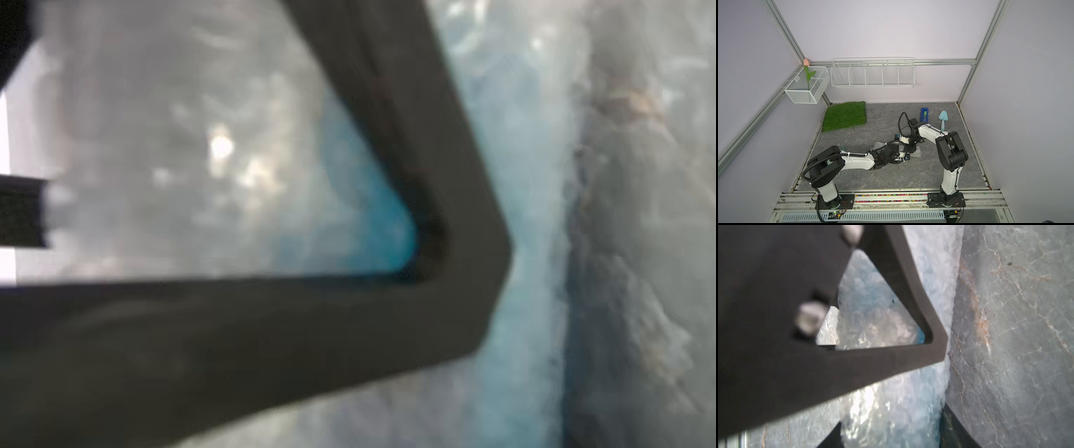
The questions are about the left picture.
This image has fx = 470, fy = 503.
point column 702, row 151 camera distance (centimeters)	7.5
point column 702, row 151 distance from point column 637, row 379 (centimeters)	3.8
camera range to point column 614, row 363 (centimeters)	8.8
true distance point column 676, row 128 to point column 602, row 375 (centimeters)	4.3
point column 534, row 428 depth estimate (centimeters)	8.2
